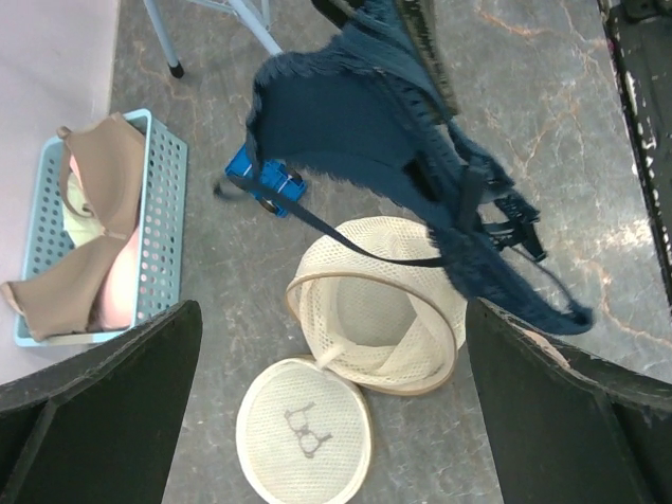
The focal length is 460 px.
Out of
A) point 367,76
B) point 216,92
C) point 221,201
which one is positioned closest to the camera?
point 367,76

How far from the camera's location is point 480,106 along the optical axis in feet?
1.637

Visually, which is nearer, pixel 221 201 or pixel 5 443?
pixel 5 443

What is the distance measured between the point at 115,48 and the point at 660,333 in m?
0.879

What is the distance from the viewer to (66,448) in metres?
0.075

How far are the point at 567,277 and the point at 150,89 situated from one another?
2.150 feet

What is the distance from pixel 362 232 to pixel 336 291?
0.085m

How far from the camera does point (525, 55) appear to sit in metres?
0.492

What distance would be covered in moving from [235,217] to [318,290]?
0.655 ft

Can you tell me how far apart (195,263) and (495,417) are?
1.772 feet

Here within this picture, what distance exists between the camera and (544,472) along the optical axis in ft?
0.303

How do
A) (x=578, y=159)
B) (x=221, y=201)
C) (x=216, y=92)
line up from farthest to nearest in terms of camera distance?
(x=216, y=92)
(x=221, y=201)
(x=578, y=159)

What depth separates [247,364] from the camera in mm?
543

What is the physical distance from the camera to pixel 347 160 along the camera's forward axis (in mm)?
186

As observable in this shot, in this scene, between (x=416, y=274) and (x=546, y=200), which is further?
(x=546, y=200)

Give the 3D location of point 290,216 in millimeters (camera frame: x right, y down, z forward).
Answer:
(-56, -44, 565)

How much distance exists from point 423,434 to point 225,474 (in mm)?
238

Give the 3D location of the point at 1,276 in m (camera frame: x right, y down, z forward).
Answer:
(-0.435, 0.032, 0.591)

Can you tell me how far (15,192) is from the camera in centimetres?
62.1

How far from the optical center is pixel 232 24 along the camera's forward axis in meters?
0.683

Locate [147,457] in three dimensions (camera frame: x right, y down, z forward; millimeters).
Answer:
(-44, 48, 106)

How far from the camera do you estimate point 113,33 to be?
2.629ft

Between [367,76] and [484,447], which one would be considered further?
[484,447]
